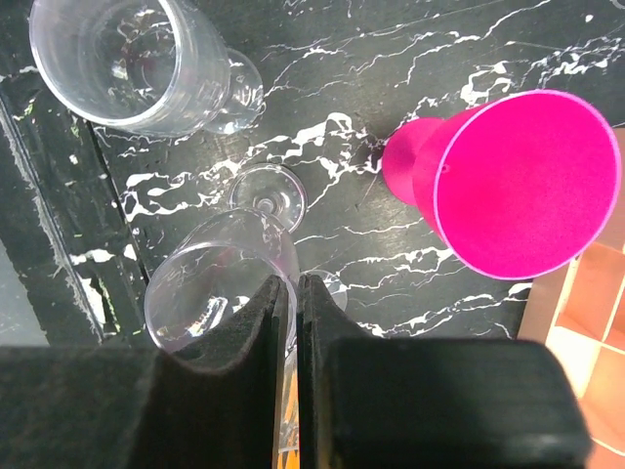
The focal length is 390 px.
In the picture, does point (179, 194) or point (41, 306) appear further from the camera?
point (41, 306)

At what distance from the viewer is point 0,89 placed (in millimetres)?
319

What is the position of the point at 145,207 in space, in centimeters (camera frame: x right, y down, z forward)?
(-15.1, -2.7, 34.3)

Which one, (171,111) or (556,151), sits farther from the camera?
(556,151)

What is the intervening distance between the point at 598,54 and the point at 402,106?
0.518ft

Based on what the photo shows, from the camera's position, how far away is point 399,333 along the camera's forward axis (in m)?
0.371

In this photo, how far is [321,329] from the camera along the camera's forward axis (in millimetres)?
88

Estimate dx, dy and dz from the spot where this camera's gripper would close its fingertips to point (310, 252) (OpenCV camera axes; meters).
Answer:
(0.005, -0.004, 0.201)

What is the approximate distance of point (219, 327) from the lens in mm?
90

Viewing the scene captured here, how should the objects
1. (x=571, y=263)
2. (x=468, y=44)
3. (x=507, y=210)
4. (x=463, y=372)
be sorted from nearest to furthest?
(x=463, y=372) < (x=507, y=210) < (x=468, y=44) < (x=571, y=263)

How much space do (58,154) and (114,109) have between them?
21.6cm

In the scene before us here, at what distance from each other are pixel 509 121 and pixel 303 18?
18.5 cm

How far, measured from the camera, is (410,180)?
12.44 inches

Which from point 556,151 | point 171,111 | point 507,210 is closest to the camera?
point 171,111

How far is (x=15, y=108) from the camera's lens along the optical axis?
0.324 m

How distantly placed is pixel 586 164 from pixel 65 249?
0.404m

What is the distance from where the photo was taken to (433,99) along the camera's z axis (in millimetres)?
314

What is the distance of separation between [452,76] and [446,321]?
8.63 inches

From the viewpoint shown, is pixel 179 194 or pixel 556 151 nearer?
pixel 556 151

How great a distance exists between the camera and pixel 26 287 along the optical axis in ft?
1.199

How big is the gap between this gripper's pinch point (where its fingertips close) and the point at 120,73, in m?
0.131

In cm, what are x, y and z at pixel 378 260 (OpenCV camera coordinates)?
(5.9, 2.0, 35.2)

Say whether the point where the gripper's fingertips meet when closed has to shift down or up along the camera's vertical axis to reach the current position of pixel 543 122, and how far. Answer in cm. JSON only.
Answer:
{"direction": "up", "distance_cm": 7.3}

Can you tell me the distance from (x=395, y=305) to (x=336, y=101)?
192 millimetres

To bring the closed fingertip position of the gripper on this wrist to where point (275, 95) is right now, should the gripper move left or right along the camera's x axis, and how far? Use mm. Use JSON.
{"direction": "left", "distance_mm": 23}

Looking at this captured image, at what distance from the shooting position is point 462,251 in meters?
0.190

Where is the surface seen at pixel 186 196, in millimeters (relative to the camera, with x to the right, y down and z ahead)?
(-113, -36, 339)
